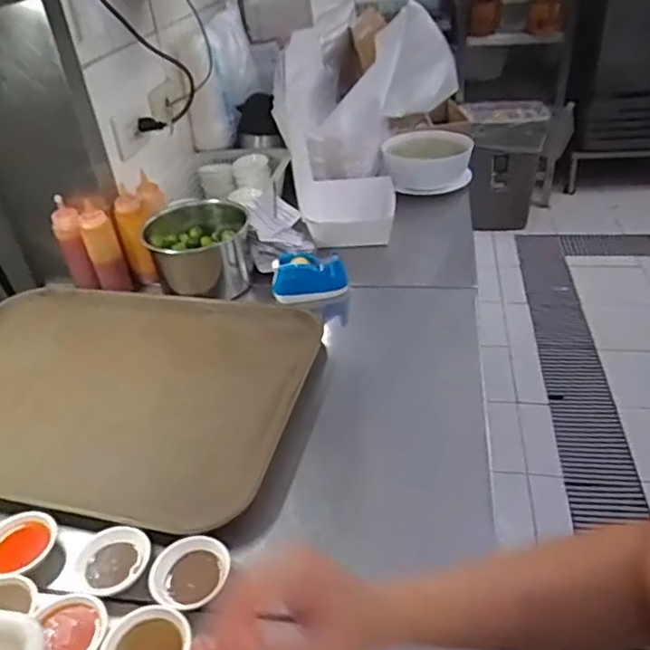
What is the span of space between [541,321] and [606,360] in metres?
0.280

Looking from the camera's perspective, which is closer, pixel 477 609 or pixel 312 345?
pixel 477 609

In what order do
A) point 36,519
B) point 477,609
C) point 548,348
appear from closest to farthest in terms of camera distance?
point 477,609 → point 36,519 → point 548,348

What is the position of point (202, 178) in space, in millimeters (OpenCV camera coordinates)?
(-267, -318, 1295)

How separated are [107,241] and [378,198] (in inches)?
20.69

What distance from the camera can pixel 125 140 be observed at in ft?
3.405

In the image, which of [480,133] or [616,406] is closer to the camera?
[616,406]

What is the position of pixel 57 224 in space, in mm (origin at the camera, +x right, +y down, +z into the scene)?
(-432, -162, 963)

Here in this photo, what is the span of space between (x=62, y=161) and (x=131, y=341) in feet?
1.067

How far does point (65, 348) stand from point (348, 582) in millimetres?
701

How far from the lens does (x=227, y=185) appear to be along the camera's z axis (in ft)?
4.231

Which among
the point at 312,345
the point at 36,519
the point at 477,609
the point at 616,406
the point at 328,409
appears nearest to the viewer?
the point at 477,609

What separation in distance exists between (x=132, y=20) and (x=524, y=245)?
207.7 cm

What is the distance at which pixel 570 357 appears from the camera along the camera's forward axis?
6.931ft

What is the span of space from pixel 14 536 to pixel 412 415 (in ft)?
1.842

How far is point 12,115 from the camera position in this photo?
92.3 cm

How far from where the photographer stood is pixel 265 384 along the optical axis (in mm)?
796

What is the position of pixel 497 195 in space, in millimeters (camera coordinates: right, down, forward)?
(800, -603, 2764)

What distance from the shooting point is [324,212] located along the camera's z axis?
4.226 feet

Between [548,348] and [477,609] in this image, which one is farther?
[548,348]

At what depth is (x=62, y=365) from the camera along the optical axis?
884mm

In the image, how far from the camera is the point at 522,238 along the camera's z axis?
2809mm

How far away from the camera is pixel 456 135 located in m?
1.261
